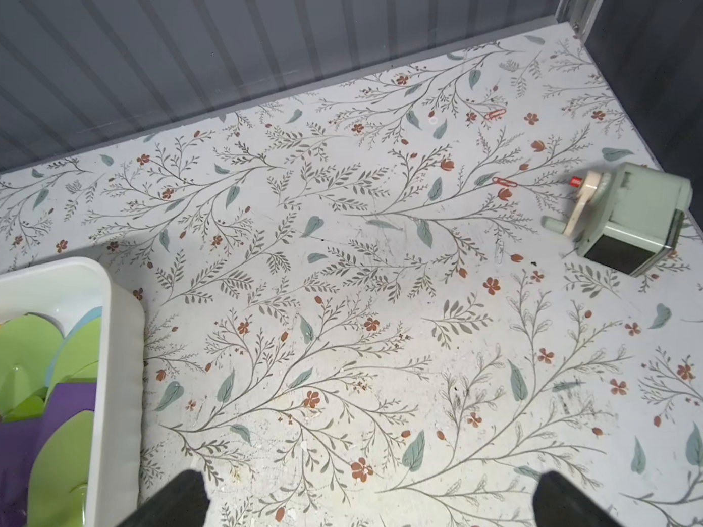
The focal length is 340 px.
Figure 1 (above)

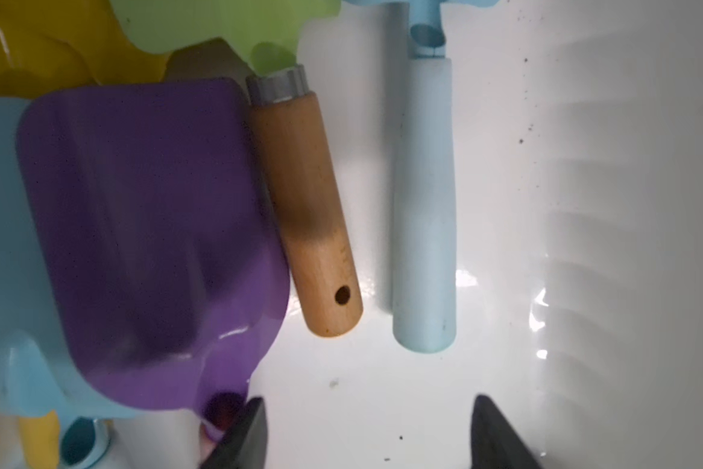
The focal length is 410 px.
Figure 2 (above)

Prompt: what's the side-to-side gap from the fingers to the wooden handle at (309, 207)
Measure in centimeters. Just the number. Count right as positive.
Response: -1.7

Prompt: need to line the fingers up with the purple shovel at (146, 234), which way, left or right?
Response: left

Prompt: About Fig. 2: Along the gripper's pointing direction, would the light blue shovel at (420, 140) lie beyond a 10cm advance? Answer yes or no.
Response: no

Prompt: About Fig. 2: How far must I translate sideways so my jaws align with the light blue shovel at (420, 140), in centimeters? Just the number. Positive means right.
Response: +1.8

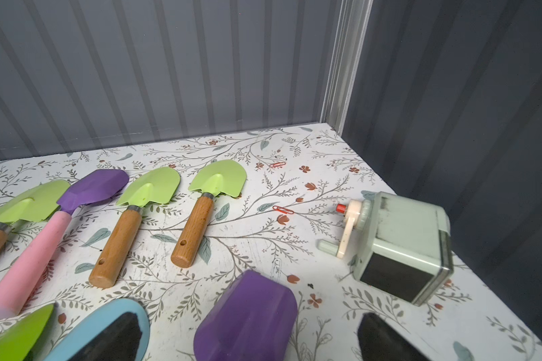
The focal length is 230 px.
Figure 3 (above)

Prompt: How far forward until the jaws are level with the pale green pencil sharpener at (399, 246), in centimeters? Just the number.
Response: 8.3

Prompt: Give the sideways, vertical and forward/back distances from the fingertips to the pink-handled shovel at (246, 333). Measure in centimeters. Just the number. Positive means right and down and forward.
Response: -0.4, +7.0, +4.4

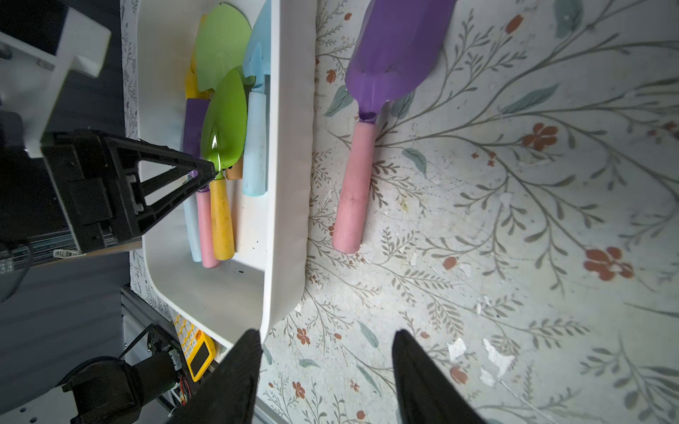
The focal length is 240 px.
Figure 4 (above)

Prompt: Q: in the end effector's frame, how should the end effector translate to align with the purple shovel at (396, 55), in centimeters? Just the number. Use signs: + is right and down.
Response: +4.6, -10.2

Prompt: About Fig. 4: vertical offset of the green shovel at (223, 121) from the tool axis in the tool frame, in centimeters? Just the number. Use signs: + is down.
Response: -5.2

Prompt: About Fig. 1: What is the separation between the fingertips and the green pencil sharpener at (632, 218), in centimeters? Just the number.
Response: 32.2

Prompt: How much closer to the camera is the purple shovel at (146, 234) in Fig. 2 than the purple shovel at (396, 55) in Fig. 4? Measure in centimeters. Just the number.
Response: 5.9

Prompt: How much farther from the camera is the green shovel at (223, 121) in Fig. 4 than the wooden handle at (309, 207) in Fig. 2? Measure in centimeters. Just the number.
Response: 12.6

